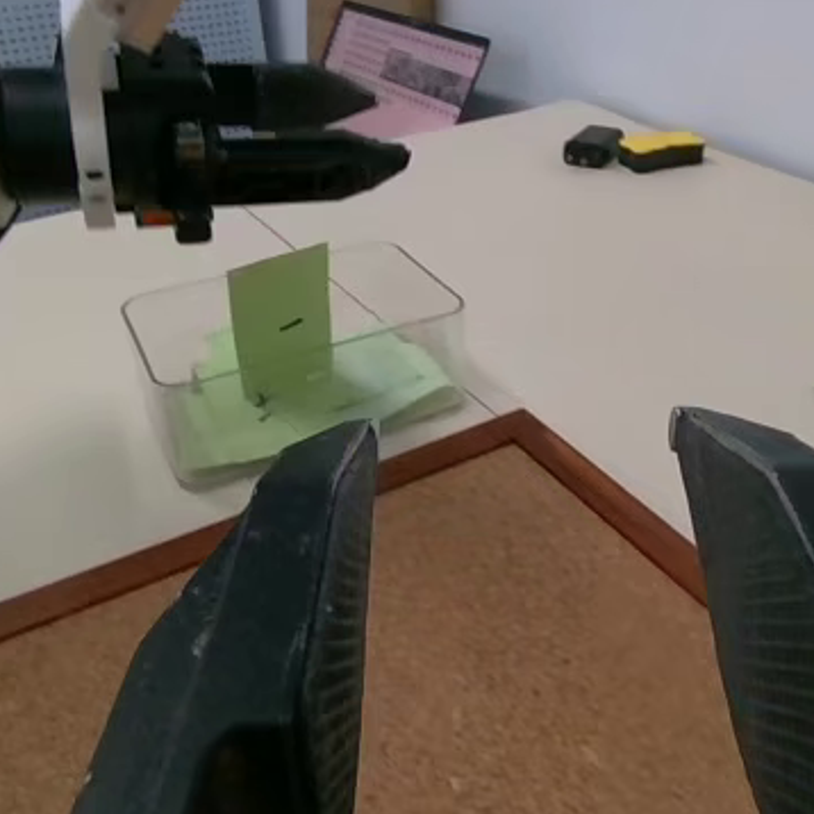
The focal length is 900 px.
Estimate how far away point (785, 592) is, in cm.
7.1
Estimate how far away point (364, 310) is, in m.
0.48
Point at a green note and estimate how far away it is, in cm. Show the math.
Position in the image: (283, 292)
Edge pixels: (235, 330), (327, 317)
Size in the image = √((327 - 235)² + (330 - 317)²) = 93 px
Real size ≈ 4.7 cm
Distance = focal length · real size / size in the image = 900 · 4.7 / 93 = 45.5 cm
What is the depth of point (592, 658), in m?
0.29
